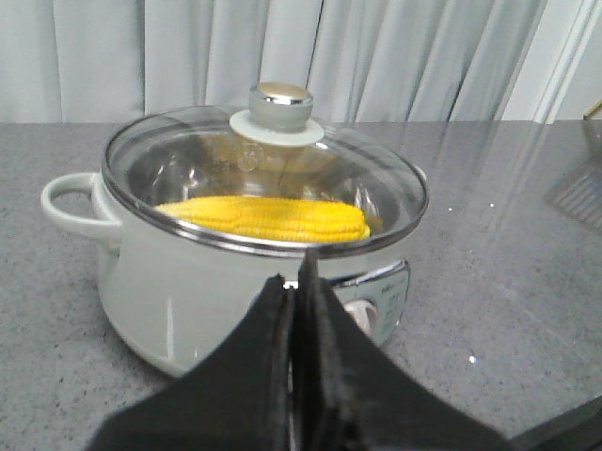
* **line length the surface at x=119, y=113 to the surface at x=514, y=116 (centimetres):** 92
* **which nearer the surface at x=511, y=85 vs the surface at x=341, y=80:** surface at x=341, y=80
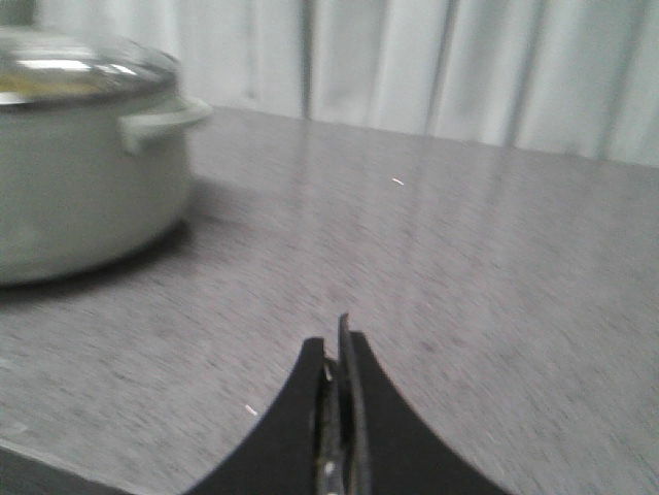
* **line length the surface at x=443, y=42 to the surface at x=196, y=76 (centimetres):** 40
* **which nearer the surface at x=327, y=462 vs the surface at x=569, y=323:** surface at x=327, y=462
